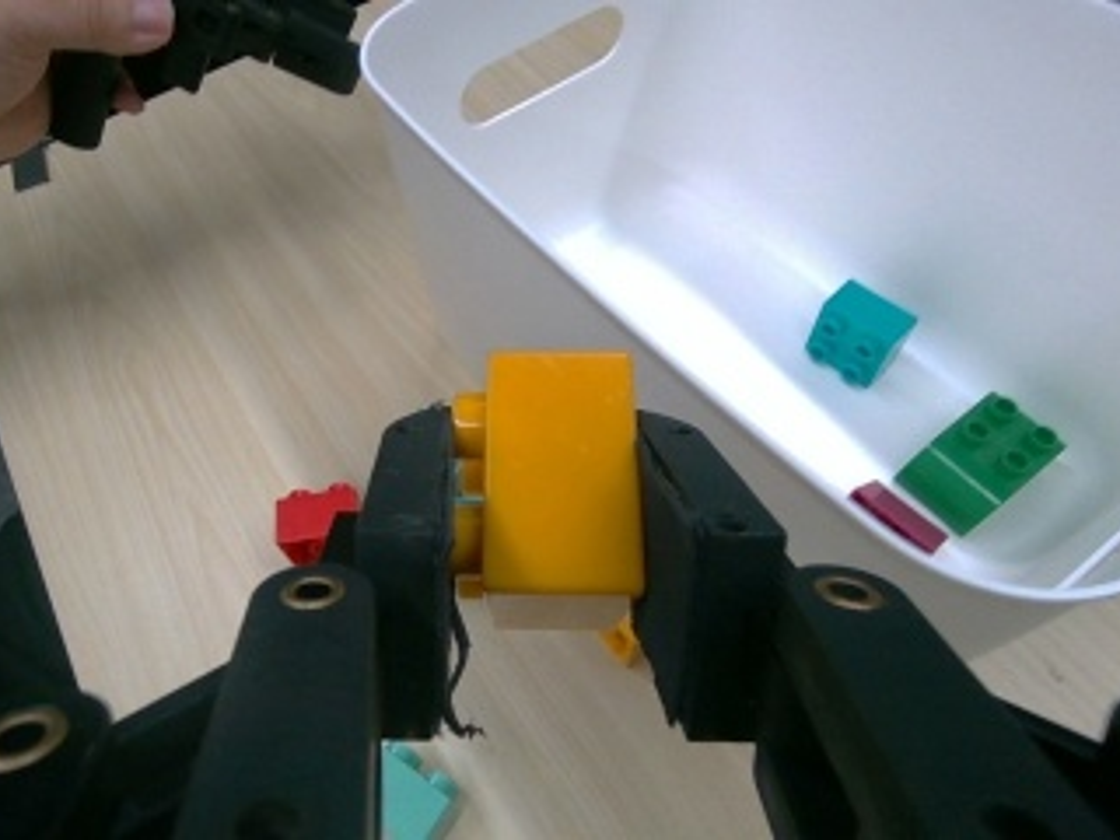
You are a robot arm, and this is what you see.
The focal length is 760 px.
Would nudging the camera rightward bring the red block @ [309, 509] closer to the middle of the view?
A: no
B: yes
A
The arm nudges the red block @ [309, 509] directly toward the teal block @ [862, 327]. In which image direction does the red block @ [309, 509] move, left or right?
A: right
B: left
A
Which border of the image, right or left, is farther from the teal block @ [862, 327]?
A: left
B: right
A
